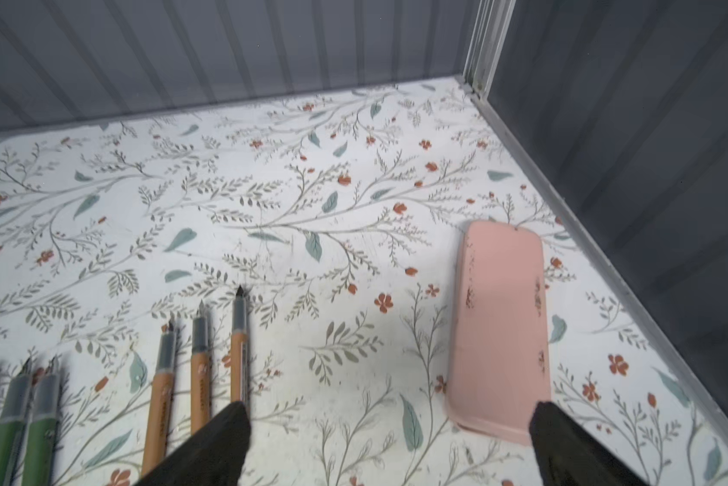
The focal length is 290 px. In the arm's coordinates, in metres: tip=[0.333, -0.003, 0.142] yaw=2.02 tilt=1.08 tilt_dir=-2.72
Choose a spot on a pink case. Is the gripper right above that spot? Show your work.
Pink case: pixel (500, 331)
Spot straight below the gripper: (387, 449)
Error right in the image ≈ 0.084 m
Error up in the image ≈ 0.070 m
Image right, in the arm's axes = (cos(yaw), sin(yaw)) = (cos(2.02), sin(2.02)) = (-0.434, 0.901)
Image up, in the arm's axes = (-sin(yaw), cos(yaw)) = (-0.901, -0.434)
Move = error right · image right + error up · image up = 0.084 · (-0.434, 0.901) + 0.070 · (-0.901, -0.434) = (-0.100, 0.045) m
Target = tip + move = (0.333, -0.003) + (-0.100, 0.045) = (0.233, 0.042) m
Distance to move = √((-0.100)² + 0.045²) = 0.110 m
Lined up (within 0.02 m)? 0.110 ≥ 0.02, so no
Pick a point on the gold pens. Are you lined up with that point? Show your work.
Gold pens: pixel (199, 385)
Spot straight below the gripper: (387, 449)
Error right in the image ≈ -0.137 m
Error up in the image ≈ 0.035 m
Image right, in the arm's axes = (cos(yaw), sin(yaw)) = (cos(2.02), sin(2.02)) = (-0.434, 0.901)
Image up, in the arm's axes = (-sin(yaw), cos(yaw)) = (-0.901, -0.434)
Move = error right · image right + error up · image up = -0.137 · (-0.434, 0.901) + 0.035 · (-0.901, -0.434) = (0.028, -0.139) m
Target = tip + move = (0.333, -0.003) + (0.028, -0.139) = (0.361, -0.142) m
Distance to move = √(0.028² + (-0.139)²) = 0.142 m
Lined up (within 0.02 m)? 0.142 ≥ 0.02, so no
